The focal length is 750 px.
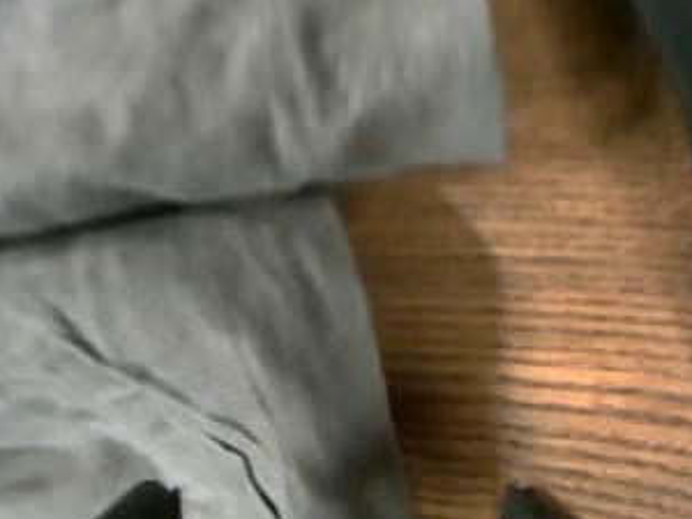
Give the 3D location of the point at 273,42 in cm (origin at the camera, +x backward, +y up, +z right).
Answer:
(-12.3, 3.6, -1.2)

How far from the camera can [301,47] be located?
4.76 inches

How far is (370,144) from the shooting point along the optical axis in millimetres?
121

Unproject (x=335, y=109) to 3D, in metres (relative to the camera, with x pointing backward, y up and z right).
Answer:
(-0.120, 0.024, -0.002)

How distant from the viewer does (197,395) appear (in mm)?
136

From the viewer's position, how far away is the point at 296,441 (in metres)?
0.130

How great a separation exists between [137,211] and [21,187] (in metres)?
0.023

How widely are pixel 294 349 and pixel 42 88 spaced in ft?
0.229

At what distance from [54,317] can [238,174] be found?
0.048 m

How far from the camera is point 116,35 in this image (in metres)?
0.137

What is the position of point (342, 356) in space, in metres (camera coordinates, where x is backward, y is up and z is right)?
(-0.128, -0.016, -0.001)

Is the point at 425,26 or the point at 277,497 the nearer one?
the point at 425,26

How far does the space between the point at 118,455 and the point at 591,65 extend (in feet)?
0.362

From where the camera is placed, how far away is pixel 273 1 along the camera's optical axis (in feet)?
0.403

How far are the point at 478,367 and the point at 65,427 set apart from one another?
82mm

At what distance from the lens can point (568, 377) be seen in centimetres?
11.7

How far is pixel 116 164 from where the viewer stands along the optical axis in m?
0.137

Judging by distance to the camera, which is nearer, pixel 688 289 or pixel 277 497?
pixel 688 289

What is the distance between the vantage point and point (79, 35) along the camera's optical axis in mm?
140

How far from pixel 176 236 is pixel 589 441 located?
0.260 feet

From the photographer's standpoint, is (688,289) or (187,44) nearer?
(688,289)
